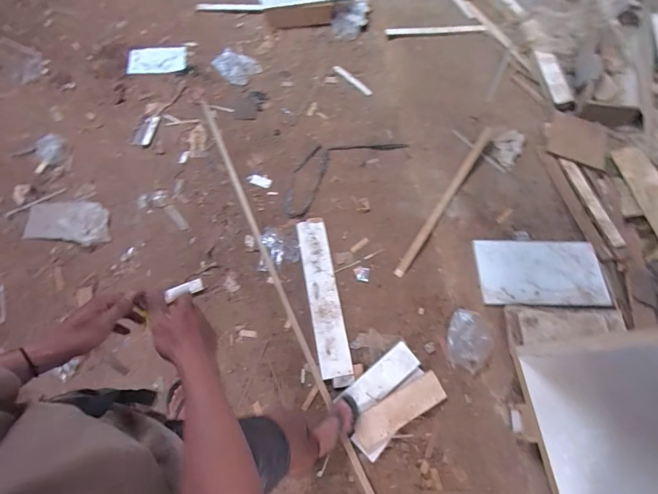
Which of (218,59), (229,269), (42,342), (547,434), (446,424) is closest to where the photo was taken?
(42,342)

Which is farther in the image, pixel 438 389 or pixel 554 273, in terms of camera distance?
pixel 554 273

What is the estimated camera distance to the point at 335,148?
5.821 ft

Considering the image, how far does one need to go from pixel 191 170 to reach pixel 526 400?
1.73 metres

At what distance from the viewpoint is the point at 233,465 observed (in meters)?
0.38

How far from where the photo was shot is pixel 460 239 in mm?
1536

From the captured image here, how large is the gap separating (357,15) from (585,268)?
179.1 cm

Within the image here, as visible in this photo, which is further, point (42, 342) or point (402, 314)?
point (402, 314)

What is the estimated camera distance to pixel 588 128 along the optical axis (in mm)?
1792

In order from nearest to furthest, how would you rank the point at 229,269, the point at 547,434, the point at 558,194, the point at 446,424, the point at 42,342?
the point at 42,342
the point at 547,434
the point at 446,424
the point at 229,269
the point at 558,194

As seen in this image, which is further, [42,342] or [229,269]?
[229,269]

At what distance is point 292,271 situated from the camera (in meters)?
1.50

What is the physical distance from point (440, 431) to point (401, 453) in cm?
17.2

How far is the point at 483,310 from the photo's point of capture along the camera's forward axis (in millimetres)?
1423

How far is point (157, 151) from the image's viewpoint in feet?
5.50

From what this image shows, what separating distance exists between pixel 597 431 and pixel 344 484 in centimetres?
88.3

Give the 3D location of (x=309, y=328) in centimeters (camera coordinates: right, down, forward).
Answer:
(-8.1, 33.0, 139.2)

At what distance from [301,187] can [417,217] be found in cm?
57.6

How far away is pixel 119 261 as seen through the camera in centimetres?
145.4

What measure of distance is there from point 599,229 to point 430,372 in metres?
1.07

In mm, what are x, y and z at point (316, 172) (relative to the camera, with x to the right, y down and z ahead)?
(-63, -372, 1704)

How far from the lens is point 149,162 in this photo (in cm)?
166.6

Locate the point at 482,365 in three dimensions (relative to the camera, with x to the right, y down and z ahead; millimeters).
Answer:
(604, 464, 1346)
